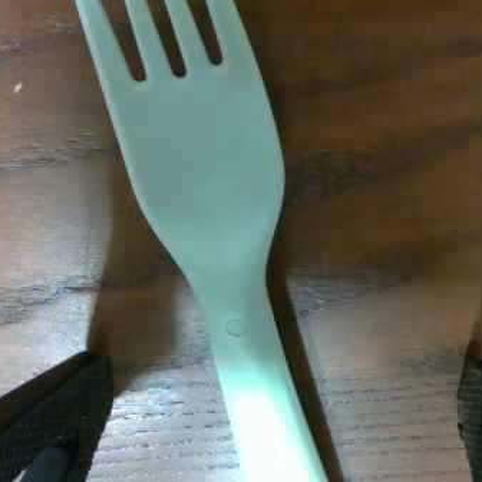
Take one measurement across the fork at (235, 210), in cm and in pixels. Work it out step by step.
Real size ≈ 2.3 cm
Opposite edges: (157, 234), (282, 196)
Size in the image = √((282 - 157)² + (234 - 196)²) = 131 px
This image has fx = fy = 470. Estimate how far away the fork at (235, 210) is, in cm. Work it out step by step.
Distance = focal length · real size / size in the image = 470 · 2.3 / 131 = 8.3 cm
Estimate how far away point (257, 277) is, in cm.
8.7
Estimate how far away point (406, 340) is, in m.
0.092
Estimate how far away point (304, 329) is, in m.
0.091
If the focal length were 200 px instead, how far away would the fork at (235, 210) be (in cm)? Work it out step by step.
Distance = focal length · real size / size in the image = 200 · 2.3 / 131 = 3.5 cm
